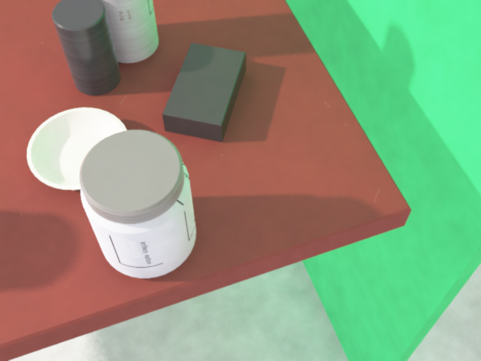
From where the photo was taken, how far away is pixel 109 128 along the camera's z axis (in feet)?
1.696

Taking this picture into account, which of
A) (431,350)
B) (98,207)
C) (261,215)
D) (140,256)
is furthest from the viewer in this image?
(431,350)

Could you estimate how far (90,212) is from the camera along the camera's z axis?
39.5cm

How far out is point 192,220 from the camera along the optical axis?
1.430 feet

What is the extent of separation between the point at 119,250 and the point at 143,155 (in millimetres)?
68

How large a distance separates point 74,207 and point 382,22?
14.91 inches

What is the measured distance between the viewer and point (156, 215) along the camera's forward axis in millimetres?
385

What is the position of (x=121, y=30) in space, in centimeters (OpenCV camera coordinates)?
(-10.4, -13.1, 53.2)

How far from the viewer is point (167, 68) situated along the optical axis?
56.8 centimetres

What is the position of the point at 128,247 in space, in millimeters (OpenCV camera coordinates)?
(-75, 45, 406)

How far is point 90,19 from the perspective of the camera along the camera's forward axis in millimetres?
489

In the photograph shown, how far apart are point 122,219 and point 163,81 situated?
0.701 feet

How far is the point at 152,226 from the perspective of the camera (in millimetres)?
390

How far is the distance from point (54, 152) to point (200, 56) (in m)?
0.152

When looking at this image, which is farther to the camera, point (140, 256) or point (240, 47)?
point (240, 47)

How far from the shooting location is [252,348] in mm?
1181

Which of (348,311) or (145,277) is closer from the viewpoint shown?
(145,277)
